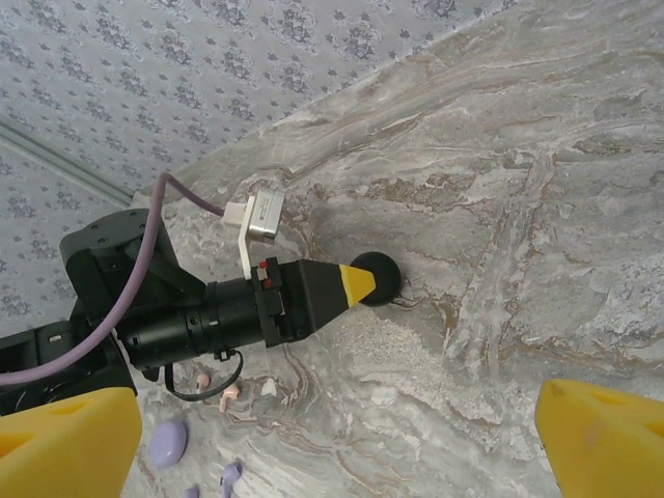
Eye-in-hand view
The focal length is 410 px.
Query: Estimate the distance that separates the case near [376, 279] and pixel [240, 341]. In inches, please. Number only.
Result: 5.0
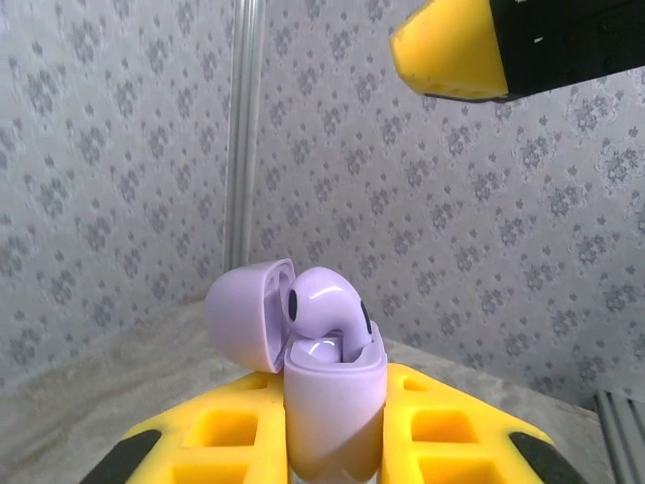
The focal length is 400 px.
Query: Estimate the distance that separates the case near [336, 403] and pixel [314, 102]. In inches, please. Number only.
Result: 28.8
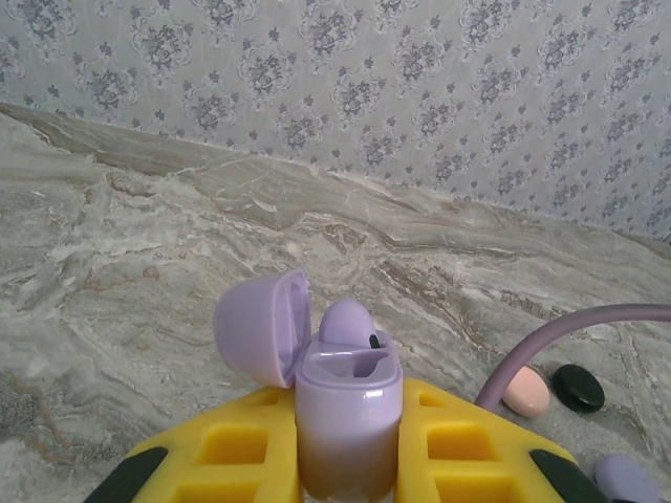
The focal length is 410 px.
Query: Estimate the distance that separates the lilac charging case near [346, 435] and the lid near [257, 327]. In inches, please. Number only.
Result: 0.9
